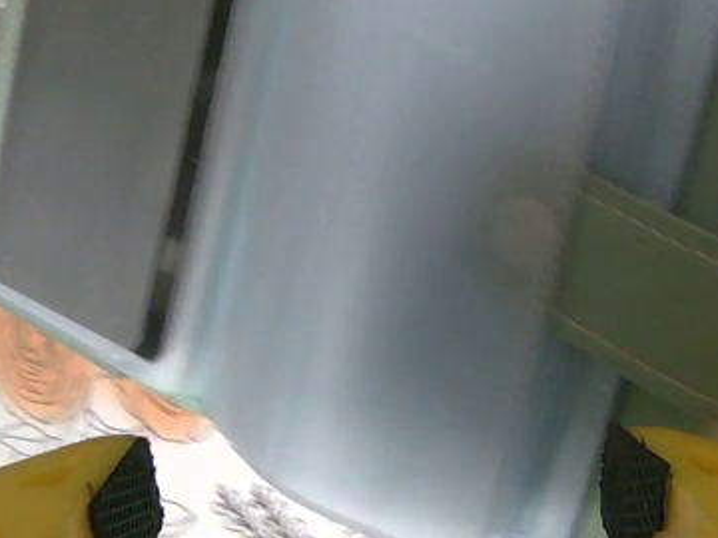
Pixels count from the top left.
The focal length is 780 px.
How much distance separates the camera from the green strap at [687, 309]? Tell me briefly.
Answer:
Around 9 centimeters.
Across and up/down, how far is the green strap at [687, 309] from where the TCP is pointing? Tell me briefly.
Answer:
Roughly 4 centimeters to the right and 2 centimeters up.
